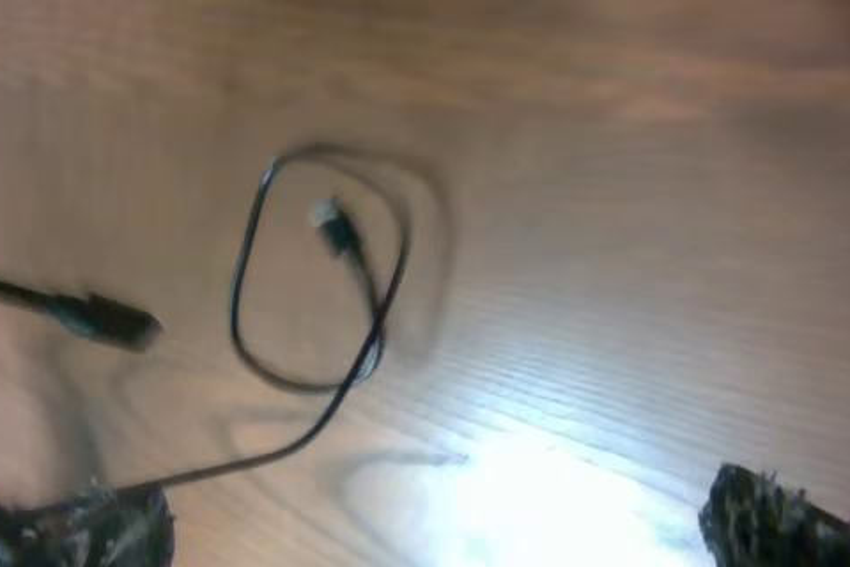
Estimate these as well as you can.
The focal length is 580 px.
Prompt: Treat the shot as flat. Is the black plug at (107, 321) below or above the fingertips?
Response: above

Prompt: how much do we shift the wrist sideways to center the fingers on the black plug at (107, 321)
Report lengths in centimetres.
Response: left: 24.0 centimetres

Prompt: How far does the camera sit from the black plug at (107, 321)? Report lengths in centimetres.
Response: approximately 43.0 centimetres

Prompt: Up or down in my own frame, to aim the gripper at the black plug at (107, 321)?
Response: down

